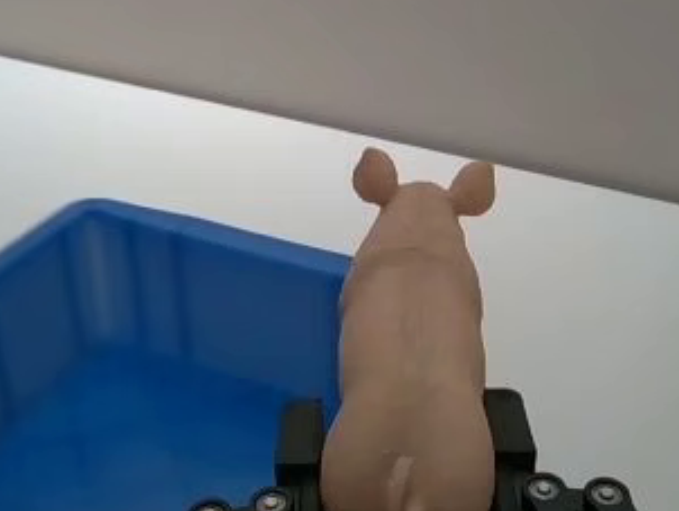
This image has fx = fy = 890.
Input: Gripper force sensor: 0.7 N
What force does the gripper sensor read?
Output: 0.7 N
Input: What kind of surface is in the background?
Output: It is a plain, pale, smooth surface.
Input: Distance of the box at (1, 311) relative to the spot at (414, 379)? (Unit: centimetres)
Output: 24.2
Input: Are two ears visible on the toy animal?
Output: Yes, two ears.
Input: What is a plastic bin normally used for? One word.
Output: Storage
